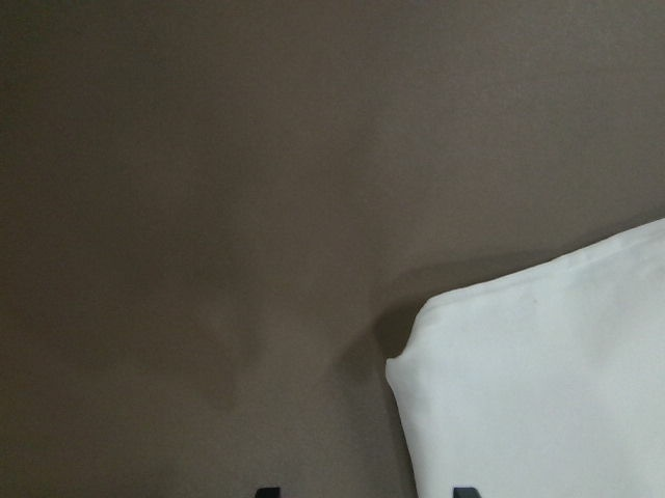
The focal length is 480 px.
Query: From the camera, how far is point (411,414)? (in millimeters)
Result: Approximately 192 mm.
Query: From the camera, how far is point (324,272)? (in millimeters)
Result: Approximately 192 mm.
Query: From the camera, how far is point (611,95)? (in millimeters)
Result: Approximately 217 mm.
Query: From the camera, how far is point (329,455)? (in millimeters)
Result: Approximately 198 mm.
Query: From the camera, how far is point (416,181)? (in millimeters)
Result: Approximately 198 mm.
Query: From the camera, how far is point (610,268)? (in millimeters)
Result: Approximately 219 mm.
